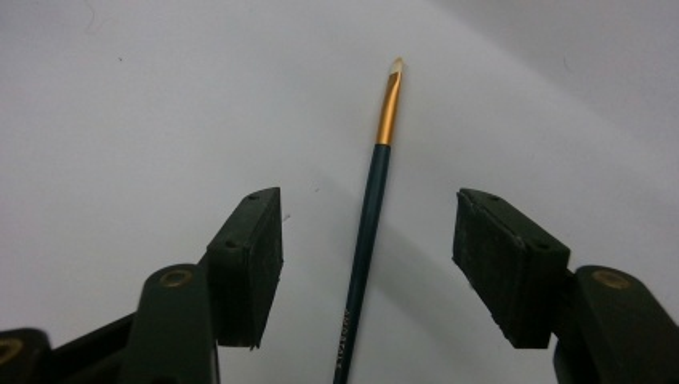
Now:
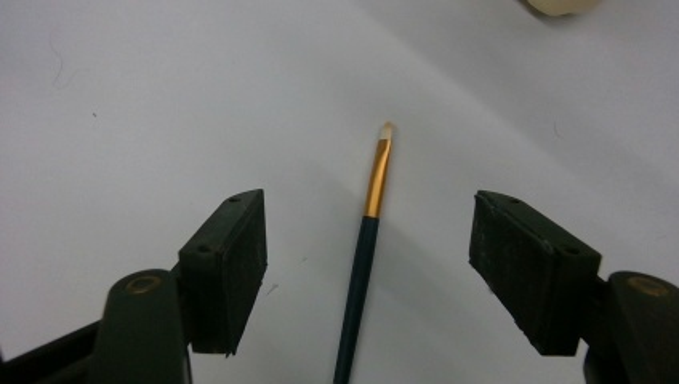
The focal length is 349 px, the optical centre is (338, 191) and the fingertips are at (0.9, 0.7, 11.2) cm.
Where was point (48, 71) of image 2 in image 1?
[82, 21]
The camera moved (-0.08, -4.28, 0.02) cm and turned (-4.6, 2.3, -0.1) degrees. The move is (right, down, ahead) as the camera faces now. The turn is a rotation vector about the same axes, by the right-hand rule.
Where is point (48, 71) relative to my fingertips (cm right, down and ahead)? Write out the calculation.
Match in image 1: (82, 21)
Lens distortion: small
With the camera's turn undone = (82, 21) rotated by (4.6, -2.3, 0.1) degrees = (48, -22)
Shift in y = -22 - 71 = -93 px
Pixels from centre = -22 - 191 = -213 px
Depth = (focal length * move down - pixels from centre * move ahead) / shift = (349 * (-4.28) - (-213) * 0.02) / (-93) = (-1493.72 - (-4.26)) / (-93) = -1489.46 / (-93) = 16.0 cm
Right of the camera = (x - centre x) * depth / focal length = (48 - 338) * 16.0 / 349 = -13.3 cm
Down from the camera = (y - centre y) * depth / focal length = (71 - 191) * 16.0 / 349 = -5.5 cm
From the fingertips = (right, down, depth) - fingertips = (-13.3, -5.5, 16.0) - (0.9, 0.7, 11.2) = (-14.2, -6.2, 4.8) cm
If I closed now, would that point be between the fingertips? no
